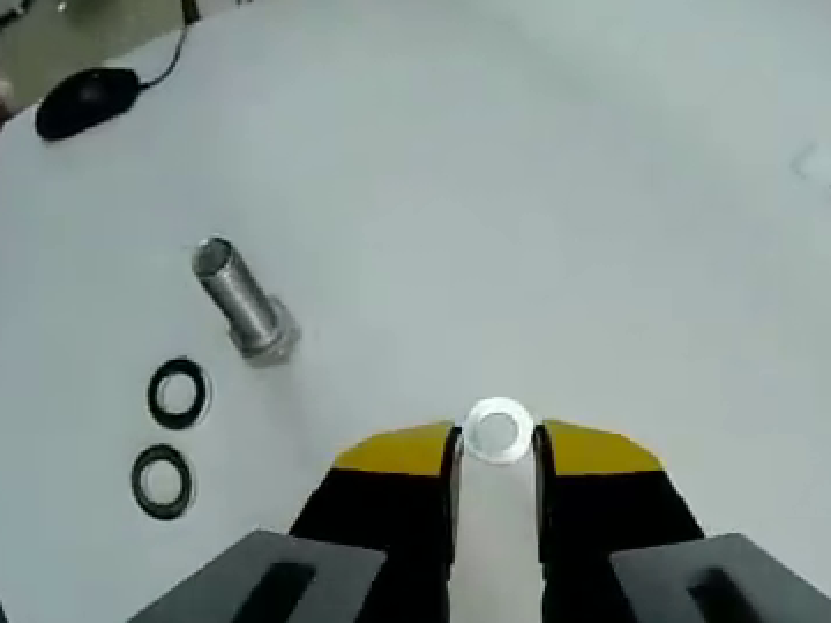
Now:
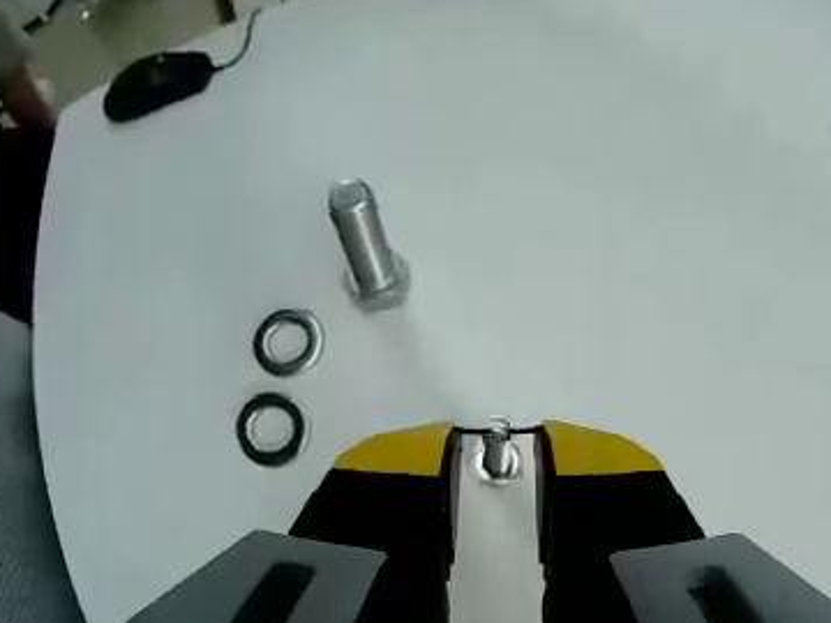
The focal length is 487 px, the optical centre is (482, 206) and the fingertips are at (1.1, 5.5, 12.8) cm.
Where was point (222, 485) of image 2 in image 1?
[120, 536]
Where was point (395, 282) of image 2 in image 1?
[281, 338]
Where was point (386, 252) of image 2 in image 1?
[267, 310]
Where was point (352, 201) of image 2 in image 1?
[215, 267]
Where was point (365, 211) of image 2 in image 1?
[234, 274]
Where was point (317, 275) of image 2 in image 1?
[211, 323]
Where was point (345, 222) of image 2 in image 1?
[213, 286]
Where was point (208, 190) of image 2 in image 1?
[123, 221]
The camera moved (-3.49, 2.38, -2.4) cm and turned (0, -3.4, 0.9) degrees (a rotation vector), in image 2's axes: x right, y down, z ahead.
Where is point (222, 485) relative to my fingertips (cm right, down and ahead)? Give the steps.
In image 1: (120, 536)
Lens distortion: too large to triangulate
Depth by eye ≈ 16.6 cm
Right of the camera ≈ -11.5 cm
Down from the camera ≈ 12.4 cm
From the fingertips = (right, down, depth) − fingertips = (-11.5, 12.4, 16.6) − (1.1, 5.5, 12.8) = (-12.6, 6.9, 3.8) cm
Would closing now pinch that exact spot? no
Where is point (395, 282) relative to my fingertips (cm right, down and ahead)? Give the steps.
In image 1: (281, 338)
Lens distortion: too large to triangulate
Depth by eye ≈ 22.5 cm
Right of the camera = (x − centre x) × depth / focal length = (395 − 482) × 22.5 / 487 = -4.0 cm
Down from the camera = (y − centre y) × depth / focal length = (282 − 206) × 22.5 / 487 = 3.5 cm
From the fingertips = (right, down, depth) − fingertips = (-4.0, 3.5, 22.5) − (1.1, 5.5, 12.8) = (-5.1, -2.0, 9.7) cm
Would closing now pinch that exact spot? no
